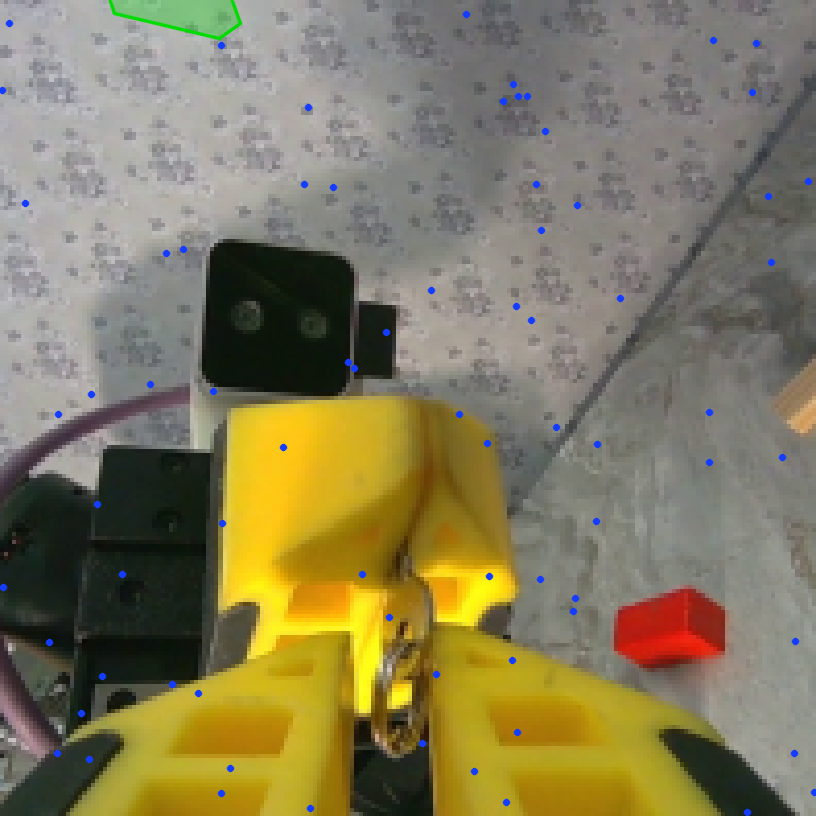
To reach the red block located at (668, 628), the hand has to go right.
